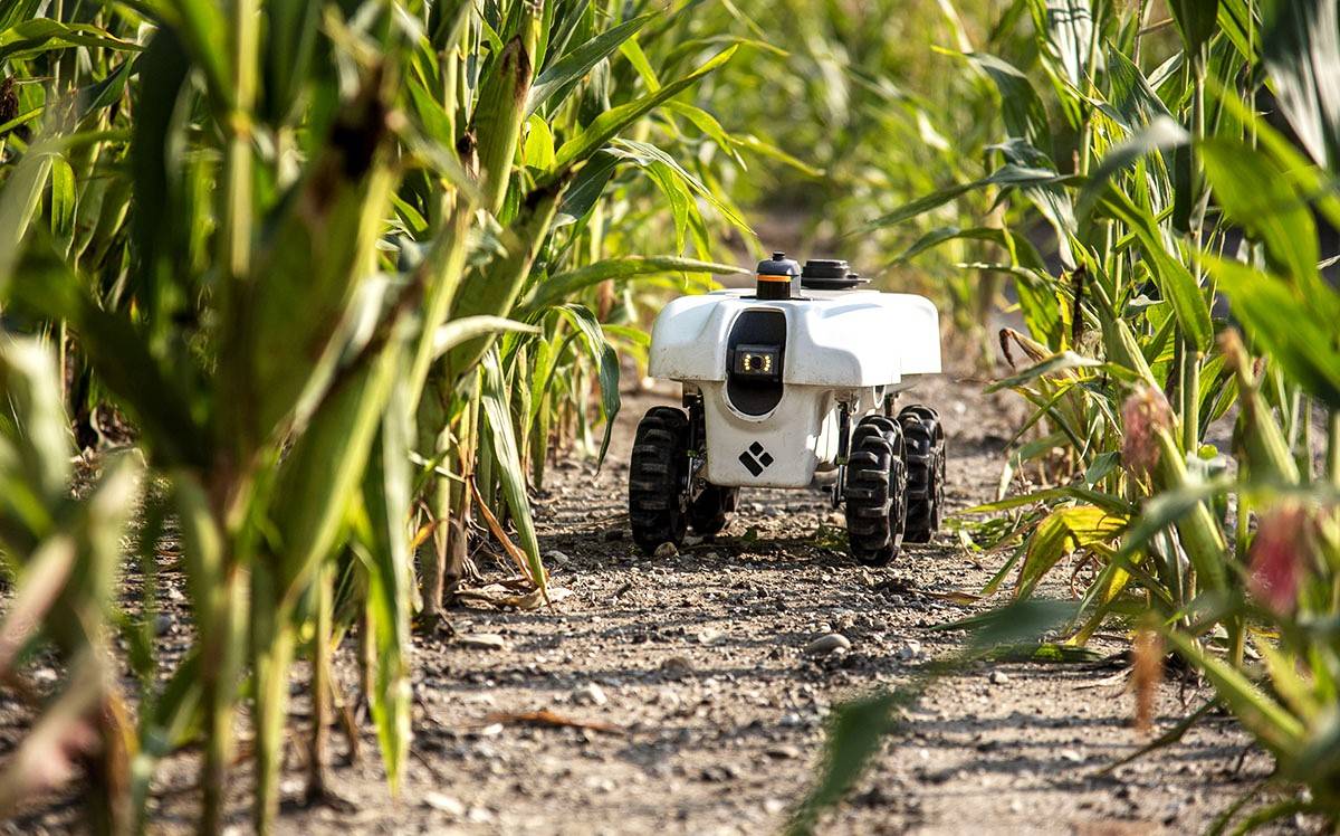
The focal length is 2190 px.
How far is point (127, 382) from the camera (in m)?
1.830
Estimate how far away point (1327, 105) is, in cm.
189.9
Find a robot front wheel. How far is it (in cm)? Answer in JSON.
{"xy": [893, 483], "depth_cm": 272.6}
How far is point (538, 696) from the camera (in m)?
2.235
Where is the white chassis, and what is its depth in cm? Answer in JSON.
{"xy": [812, 376], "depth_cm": 263.4}
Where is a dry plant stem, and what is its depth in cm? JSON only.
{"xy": [321, 687], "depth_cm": 193.7}
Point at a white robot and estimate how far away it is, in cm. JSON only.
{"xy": [792, 408], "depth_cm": 268.2}
